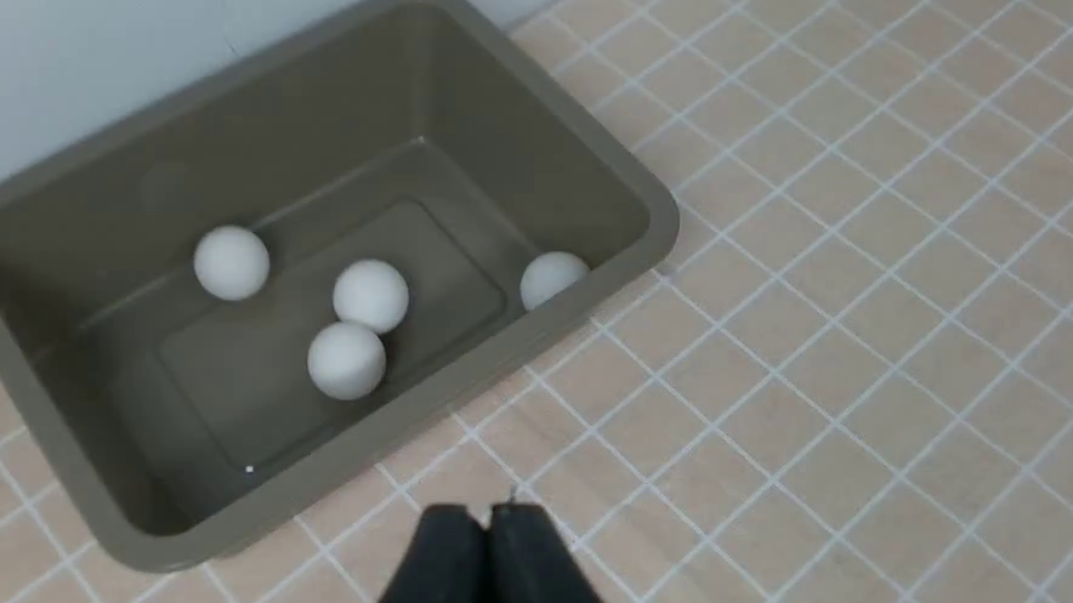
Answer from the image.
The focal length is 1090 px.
[request] How wide does the ball near (232, 252) measure (millimeters)?
[reply] 40 millimetres.
[request] What's the camera depth reading for the ball near (232, 252) (millimeters)?
[reply] 584 millimetres.
